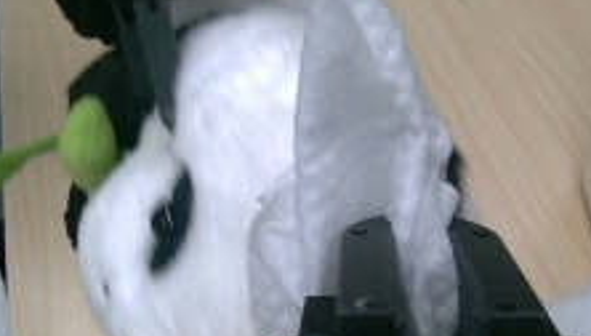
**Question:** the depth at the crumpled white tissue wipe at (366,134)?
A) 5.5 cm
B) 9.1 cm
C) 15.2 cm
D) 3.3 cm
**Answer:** B)

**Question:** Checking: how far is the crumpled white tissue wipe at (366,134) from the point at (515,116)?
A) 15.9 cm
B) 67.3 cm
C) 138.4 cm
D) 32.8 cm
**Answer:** D)

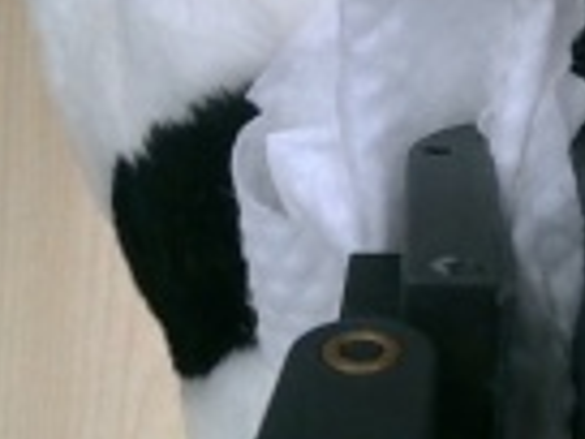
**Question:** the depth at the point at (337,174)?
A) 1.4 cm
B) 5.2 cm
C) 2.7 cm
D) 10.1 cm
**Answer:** D)

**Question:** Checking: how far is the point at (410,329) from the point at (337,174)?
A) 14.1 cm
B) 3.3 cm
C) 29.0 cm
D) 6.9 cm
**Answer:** B)

